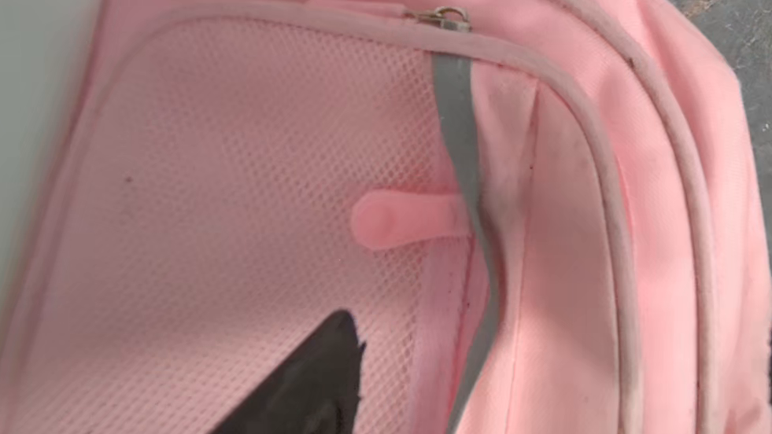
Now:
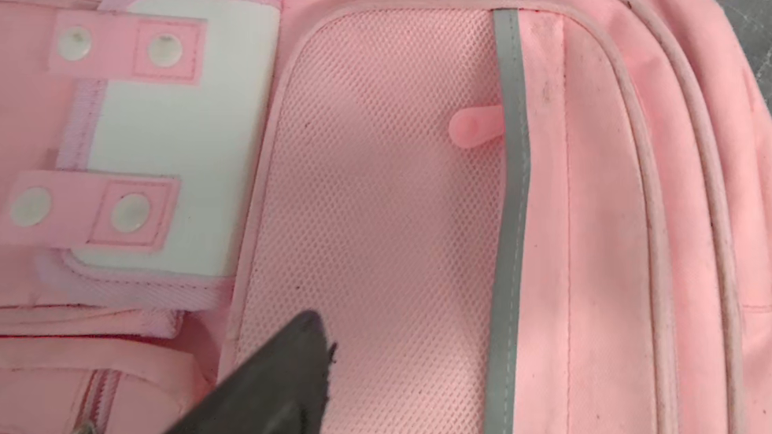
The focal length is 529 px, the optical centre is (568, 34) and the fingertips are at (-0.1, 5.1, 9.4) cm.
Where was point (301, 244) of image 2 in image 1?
[100, 367]
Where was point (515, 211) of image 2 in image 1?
[437, 351]
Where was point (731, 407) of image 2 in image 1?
out of view
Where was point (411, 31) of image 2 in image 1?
[303, 62]
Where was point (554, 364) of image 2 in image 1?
out of view
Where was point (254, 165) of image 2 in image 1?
[32, 234]
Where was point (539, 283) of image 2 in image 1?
out of view
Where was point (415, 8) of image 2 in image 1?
[314, 28]
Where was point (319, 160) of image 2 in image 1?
[140, 240]
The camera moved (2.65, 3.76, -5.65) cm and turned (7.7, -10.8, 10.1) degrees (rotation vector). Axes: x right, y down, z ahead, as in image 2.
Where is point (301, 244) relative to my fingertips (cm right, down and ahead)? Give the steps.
Same point in image 1: (100, 367)
Lens distortion: small
With the camera's turn undone = (100, 367) rotated by (-7.7, 10.8, -10.1) degrees = (283, 492)
Disparity in y = 492 - 244 = 248 px
Pixels from centre = 492 - 34 = 458 px
Depth = (focal length * move down - pixels from centre * move ahead) / disparity = (529 * 3.76 - 458 * (-5.65)) / 248 = (1989.04 - (-2587.7)) / 248 = 4576.74 / 248 = 18.5 cm
Right of the camera ~ -9.4 cm
Down from the camera ~ 6.9 cm
From the fingertips = (right, down, depth) - fingertips = (-9.4, 6.9, 18.5) - (-0.1, 5.1, 9.4) = (-9.3, 1.8, 9.1) cm
Between the fingers? no
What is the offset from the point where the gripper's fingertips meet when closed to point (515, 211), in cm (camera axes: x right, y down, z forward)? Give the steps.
Same point in image 1: (437, 351)
Lens distortion: small
With the camera's turn undone = (437, 351) rotated by (-7.7, 10.8, -10.1) degrees = (599, 460)
Disparity in y = 460 - 211 = 249 px
Pixels from centre = 460 - 34 = 426 px
Depth = (focal length * move down - pixels from centre * move ahead) / disparity = (529 * 3.76 - 426 * (-5.65)) / 249 = (1989.04 - (-2406.9)) / 249 = 4395.94 / 249 = 17.7 cm
Right of the camera ~ -1.8 cm
Down from the camera ~ 5.6 cm
From the fingertips = (right, down, depth) - fingertips = (-1.8, 5.6, 17.7) - (-0.1, 5.1, 9.4) = (-1.7, 0.5, 8.3) cm
Between the fingers? no
